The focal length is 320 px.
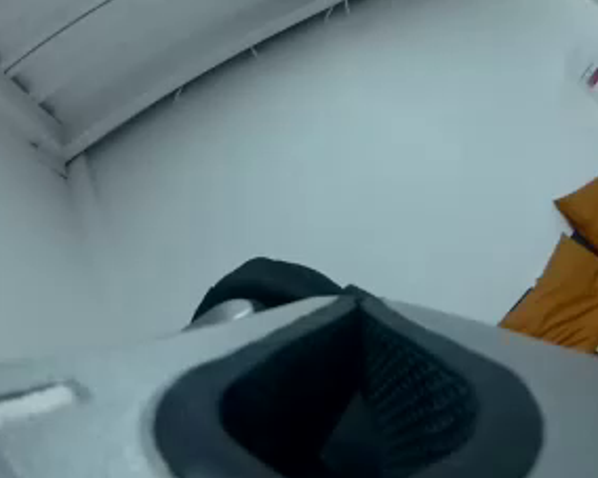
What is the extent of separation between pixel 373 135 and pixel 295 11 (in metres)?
1.056

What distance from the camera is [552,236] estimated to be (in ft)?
4.360

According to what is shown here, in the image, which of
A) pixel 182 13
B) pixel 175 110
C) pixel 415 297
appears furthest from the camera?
pixel 175 110

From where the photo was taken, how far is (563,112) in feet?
4.749

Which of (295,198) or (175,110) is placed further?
(175,110)

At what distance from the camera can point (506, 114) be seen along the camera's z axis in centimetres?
153.0

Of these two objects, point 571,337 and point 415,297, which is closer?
point 571,337

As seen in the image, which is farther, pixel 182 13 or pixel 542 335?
pixel 182 13

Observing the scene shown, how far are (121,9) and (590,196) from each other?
2.761 meters

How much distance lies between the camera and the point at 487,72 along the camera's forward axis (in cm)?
162.4

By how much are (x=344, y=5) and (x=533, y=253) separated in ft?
7.028

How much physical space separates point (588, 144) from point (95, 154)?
10.556 ft

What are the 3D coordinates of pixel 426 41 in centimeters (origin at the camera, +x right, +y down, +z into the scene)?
(86.4, -134.4, 178.2)

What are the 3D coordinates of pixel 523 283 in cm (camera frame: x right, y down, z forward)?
(103.7, 26.7, 132.3)

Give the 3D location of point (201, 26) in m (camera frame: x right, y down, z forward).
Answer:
(-0.702, -1.335, 1.771)

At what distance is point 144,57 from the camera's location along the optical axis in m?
1.769

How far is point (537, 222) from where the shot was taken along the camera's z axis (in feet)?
4.477

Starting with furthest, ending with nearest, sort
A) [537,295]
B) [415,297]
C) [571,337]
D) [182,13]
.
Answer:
[182,13] → [415,297] → [537,295] → [571,337]

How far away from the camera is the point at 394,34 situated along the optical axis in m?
1.843

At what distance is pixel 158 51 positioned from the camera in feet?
5.842

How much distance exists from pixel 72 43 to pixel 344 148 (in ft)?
5.533

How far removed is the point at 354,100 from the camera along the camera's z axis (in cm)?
175.9

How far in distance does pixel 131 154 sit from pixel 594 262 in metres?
2.635
